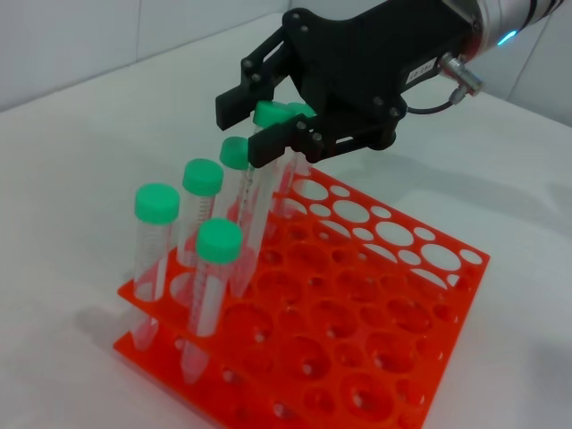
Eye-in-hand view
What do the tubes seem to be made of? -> They seem to be made of clear plastic.
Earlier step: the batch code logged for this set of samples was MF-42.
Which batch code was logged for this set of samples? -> The batch code logged was MF-42.
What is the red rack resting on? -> a white surface
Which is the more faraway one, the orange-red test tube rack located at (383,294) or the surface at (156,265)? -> The orange-red test tube rack located at (383,294), it's more distant.
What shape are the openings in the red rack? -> round
